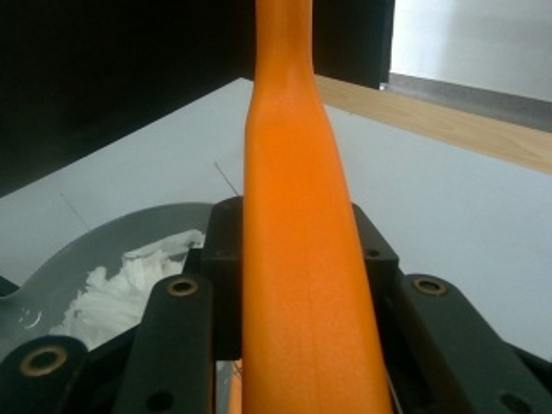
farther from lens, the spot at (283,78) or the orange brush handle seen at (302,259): the spot at (283,78)
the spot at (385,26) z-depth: 155.0 cm
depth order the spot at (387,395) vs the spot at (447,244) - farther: the spot at (447,244)
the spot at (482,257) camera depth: 26.6 cm
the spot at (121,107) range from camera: 105.9 cm
